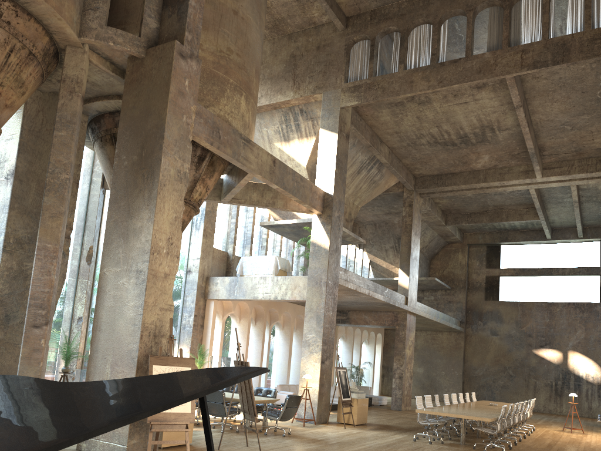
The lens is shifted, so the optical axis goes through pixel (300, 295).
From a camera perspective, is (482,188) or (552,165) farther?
(482,188)

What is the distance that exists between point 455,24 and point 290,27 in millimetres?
6293

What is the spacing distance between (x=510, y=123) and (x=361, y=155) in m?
4.92

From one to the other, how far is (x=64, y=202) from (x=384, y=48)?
1442 cm

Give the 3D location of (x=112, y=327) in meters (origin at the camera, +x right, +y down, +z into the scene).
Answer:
(-2.88, 0.49, 7.88)

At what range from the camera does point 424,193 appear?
21380mm

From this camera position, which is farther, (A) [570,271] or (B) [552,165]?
(A) [570,271]

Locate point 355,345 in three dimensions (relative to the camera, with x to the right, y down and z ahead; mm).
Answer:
(2865, 2567, 26646)

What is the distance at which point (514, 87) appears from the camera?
1289 centimetres

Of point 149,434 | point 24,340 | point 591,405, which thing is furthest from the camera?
point 591,405

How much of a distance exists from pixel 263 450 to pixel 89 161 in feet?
118

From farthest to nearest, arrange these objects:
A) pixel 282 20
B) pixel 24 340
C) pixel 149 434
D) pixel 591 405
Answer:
pixel 591 405 > pixel 282 20 > pixel 24 340 > pixel 149 434

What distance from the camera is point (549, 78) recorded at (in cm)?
1336

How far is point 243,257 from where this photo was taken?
16836mm

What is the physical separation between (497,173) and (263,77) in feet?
30.9

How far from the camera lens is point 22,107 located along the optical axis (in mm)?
9701

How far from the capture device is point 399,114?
1591 cm

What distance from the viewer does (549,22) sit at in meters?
12.3

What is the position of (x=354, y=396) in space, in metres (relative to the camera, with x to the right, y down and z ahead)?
(4.96, 9.26, 47.15)

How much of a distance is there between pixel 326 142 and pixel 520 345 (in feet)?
57.9

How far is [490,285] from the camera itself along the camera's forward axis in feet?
91.9

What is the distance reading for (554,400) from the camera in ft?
84.3

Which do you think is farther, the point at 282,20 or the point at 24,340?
the point at 282,20
